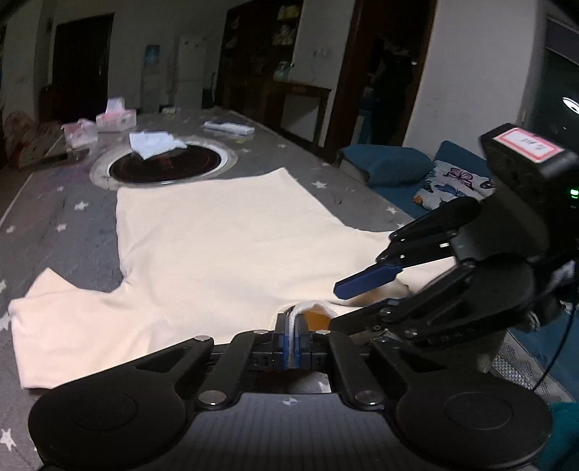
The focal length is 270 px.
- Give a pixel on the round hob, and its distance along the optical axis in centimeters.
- column 163, row 167, 46 cm
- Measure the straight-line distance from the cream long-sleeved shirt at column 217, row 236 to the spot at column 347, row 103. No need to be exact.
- 254 cm
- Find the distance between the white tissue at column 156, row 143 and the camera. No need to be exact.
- 55 cm
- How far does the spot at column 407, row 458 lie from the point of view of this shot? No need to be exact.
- 4 cm
